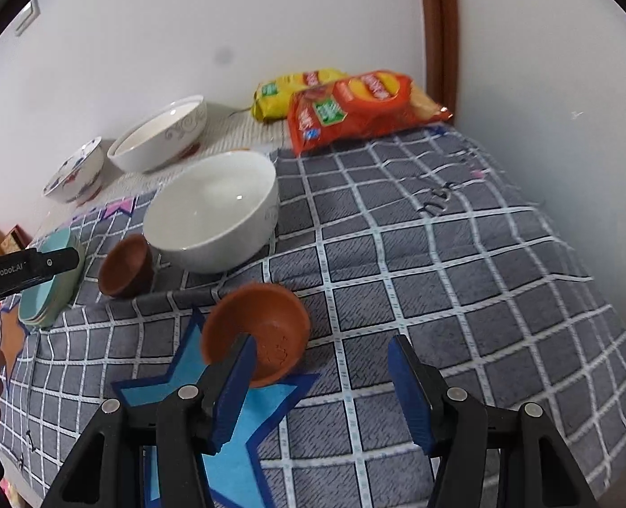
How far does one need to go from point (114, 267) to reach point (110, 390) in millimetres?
130

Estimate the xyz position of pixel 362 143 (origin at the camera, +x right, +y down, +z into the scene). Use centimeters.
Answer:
(6.1, -13.9, 32.3)

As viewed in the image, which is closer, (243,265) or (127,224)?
(243,265)

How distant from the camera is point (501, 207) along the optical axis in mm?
205

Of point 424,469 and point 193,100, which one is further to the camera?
point 193,100

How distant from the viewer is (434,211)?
20.9 centimetres

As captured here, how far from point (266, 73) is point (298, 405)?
1.777ft

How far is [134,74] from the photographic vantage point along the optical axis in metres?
0.383

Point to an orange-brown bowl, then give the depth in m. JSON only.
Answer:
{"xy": [267, 317], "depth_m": 0.178}

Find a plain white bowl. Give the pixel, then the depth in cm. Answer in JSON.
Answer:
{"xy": [212, 211], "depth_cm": 25.5}

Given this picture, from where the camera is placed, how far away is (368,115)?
289mm

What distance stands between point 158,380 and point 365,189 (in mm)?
247

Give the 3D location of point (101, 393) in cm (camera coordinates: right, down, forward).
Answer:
(-19.2, 12.1, 17.0)

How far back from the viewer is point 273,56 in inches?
16.71

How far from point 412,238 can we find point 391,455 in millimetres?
153

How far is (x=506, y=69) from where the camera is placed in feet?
0.908

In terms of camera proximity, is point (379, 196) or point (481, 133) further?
point (481, 133)

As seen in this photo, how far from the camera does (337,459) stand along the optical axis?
125mm

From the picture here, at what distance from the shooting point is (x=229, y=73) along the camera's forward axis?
43.6 cm
